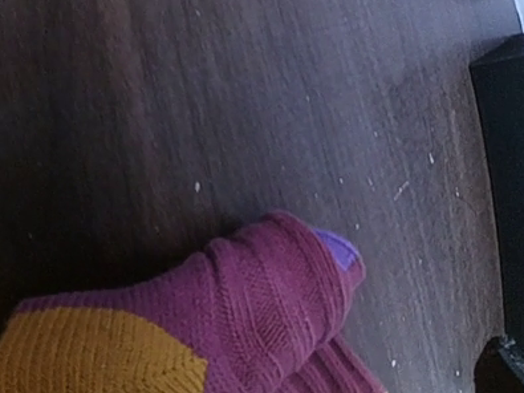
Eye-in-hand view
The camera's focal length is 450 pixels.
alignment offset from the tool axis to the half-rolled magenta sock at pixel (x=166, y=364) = 2.3 centimetres left / 1.5 centimetres up
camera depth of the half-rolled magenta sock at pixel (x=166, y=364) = 7.7 centimetres
